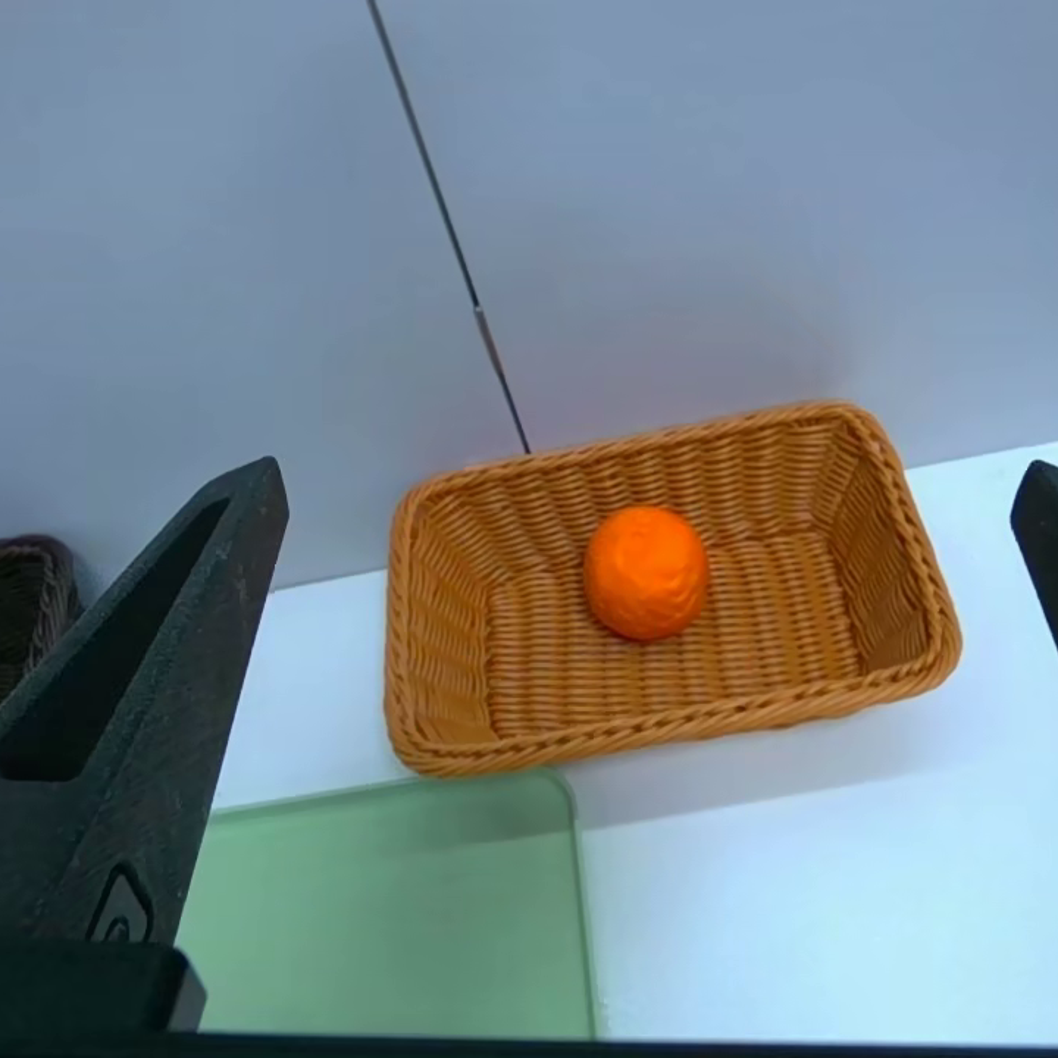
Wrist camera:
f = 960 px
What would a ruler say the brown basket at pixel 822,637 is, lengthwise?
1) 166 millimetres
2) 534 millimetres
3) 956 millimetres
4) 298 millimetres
4
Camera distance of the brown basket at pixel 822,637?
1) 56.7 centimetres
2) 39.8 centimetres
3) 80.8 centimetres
1
